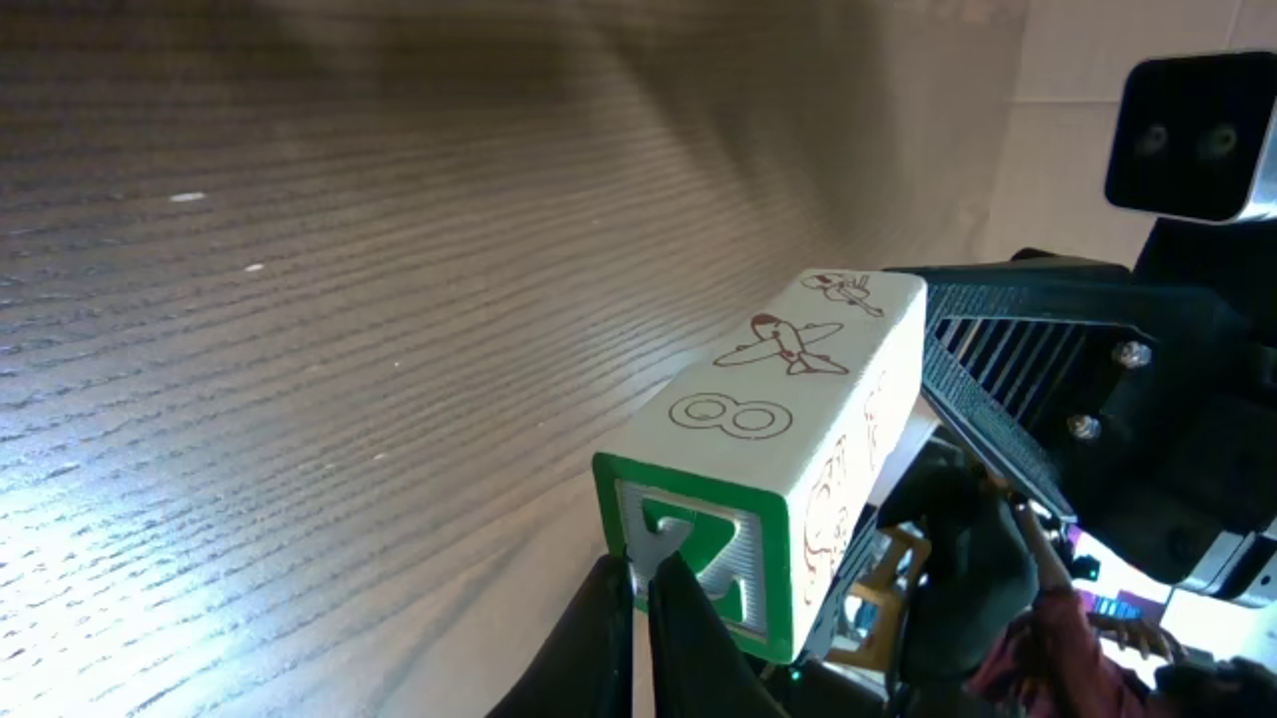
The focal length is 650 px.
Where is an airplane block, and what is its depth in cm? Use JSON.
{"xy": [739, 467], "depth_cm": 9.1}
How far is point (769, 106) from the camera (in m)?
0.29
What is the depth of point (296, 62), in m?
0.13
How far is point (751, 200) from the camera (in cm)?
29.5
